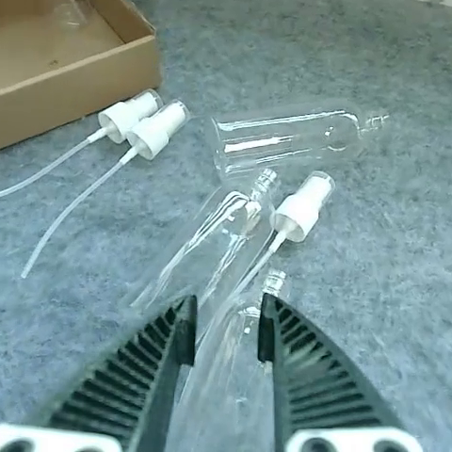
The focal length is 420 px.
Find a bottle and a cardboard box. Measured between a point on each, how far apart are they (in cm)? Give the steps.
Bottle: pixel (323, 134), depth ≈ 29.1 cm
Cardboard box: pixel (7, 74), depth ≈ 32.2 cm
Gap in the image plane ≈ 23.8 cm
Depth gap = 32.2 − 29.1 = 3.1 cm
Straight-line distance = √(gap in the image plane² + depth gap²) = √(23.8² + 3.1²) = 24.0 cm
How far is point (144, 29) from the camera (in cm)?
29.4
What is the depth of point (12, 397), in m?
0.201
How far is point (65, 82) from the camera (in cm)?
26.8
